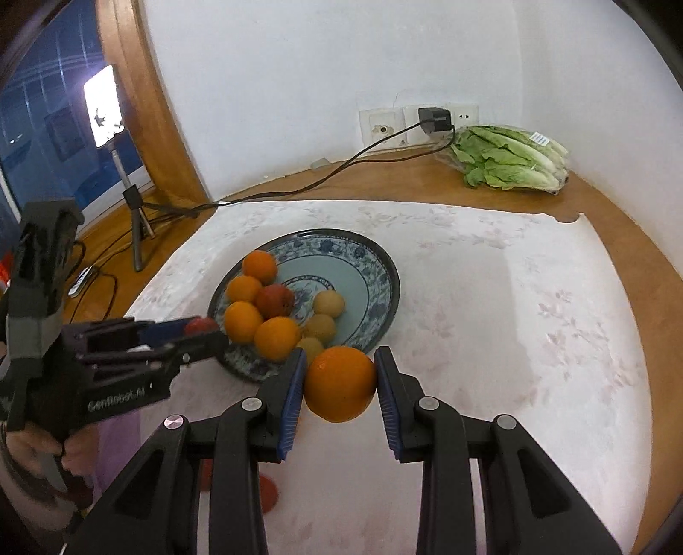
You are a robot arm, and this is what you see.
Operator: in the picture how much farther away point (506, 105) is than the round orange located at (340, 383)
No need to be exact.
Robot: 31 cm
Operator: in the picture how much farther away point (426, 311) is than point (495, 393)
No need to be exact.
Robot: 6 cm
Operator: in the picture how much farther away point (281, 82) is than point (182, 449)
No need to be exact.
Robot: 30 cm
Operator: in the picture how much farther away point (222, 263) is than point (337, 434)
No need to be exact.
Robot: 15 cm
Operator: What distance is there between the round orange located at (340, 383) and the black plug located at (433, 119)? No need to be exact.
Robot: 46 cm
